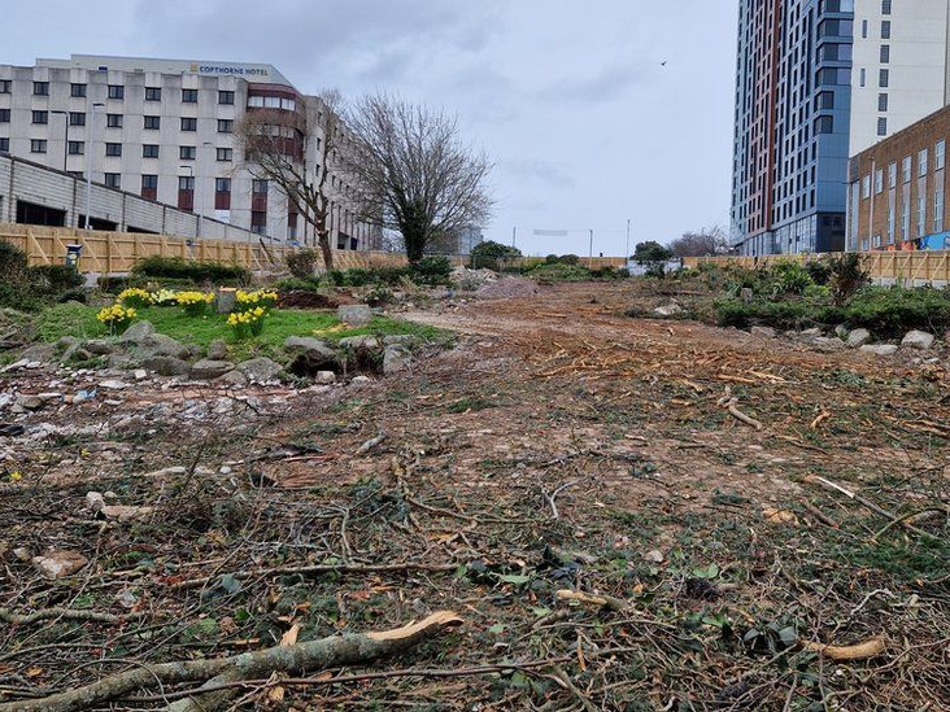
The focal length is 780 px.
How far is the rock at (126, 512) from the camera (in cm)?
390.0
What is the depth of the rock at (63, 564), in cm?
328.8
